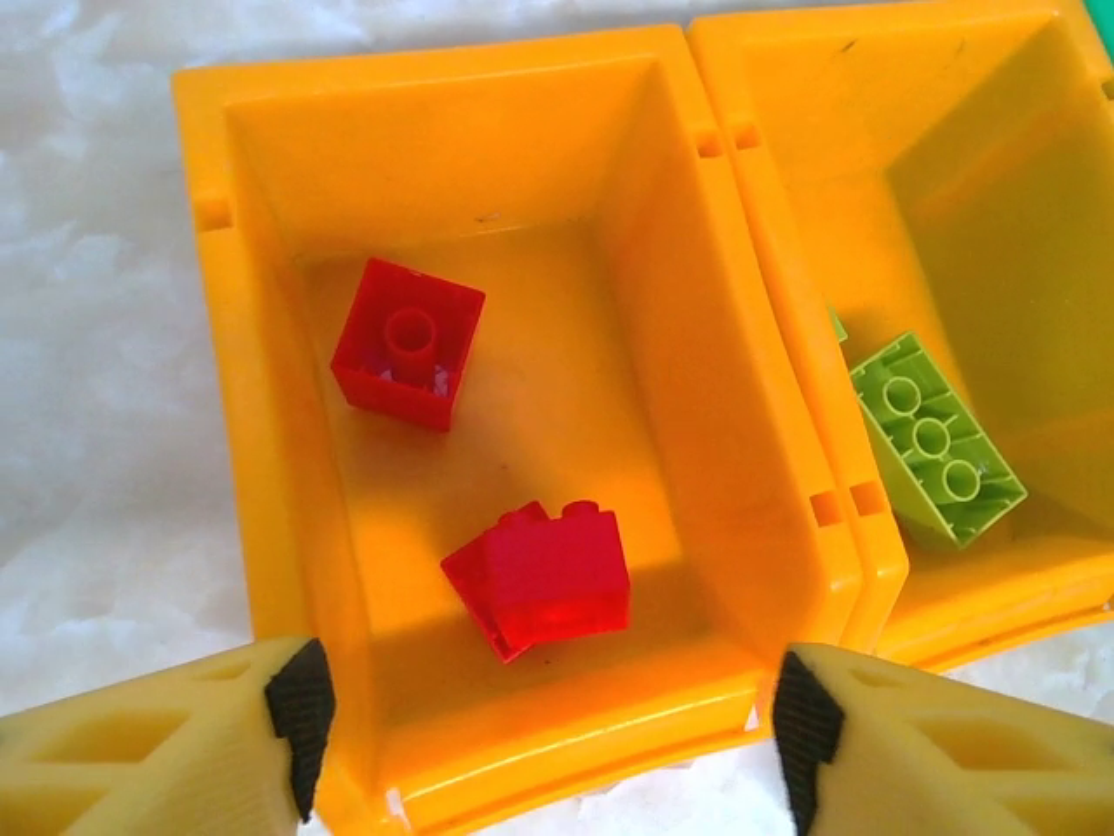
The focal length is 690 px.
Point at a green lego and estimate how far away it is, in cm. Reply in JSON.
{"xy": [952, 486], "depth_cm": 21.9}
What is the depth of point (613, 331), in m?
0.23
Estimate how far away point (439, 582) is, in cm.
20.4
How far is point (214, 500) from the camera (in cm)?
20.1
